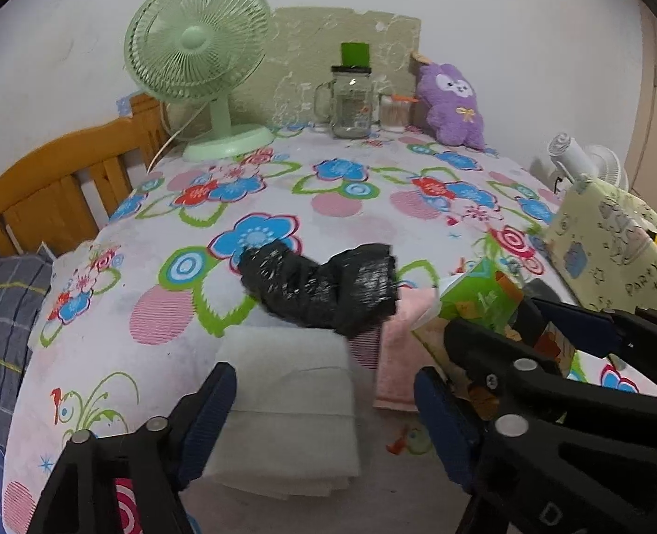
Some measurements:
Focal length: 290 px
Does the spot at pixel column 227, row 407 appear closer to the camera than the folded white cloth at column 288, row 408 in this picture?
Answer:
Yes
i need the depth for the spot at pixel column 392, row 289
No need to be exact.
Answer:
6 inches
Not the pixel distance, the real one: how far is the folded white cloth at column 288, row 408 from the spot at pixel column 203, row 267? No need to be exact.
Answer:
6 inches
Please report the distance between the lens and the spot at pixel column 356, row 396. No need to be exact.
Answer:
6 inches
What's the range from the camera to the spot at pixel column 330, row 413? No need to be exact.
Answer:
5 inches
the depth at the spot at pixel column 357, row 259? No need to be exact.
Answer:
6 inches
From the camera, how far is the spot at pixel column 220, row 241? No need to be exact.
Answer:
10 inches
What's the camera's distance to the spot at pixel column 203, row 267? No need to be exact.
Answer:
9 inches
